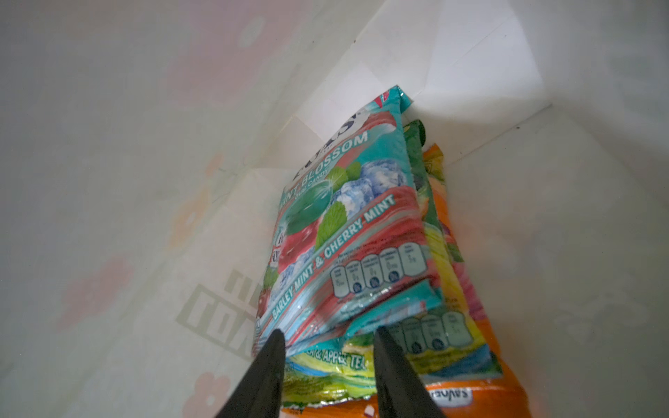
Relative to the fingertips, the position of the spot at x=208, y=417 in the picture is lower.
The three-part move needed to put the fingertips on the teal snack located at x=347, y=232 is 11 mm to the right, 24 mm up and 38 mm forward.
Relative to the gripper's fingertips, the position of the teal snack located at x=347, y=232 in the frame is higher.
